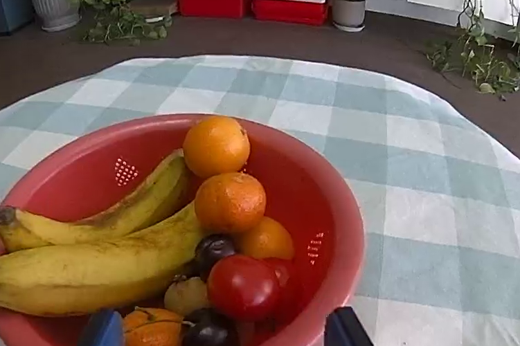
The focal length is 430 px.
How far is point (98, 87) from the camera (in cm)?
44.0
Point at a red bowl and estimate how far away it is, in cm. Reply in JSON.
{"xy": [332, 212], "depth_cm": 21.2}
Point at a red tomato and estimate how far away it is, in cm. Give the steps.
Pixel: (244, 288)
Endpoints: (212, 271), (277, 304)
Apparent span = √((277 − 212)² + (304 − 271)²) = 73 px
Actual span ≈ 3.1 cm
Distance from the camera = focal length × actual span ÷ apparent span = 430 × 3.1 ÷ 73 = 18.3 cm
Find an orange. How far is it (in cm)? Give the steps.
Pixel: (216, 147)
Endpoints: (184, 153), (248, 137)
Apparent span = √((248 − 184)² + (153 − 137)²) = 66 px
Actual span ≈ 3.9 cm
Distance from the camera = focal length × actual span ÷ apparent span = 430 × 3.9 ÷ 66 = 25.4 cm
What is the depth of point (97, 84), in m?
0.446
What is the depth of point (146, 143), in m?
0.277
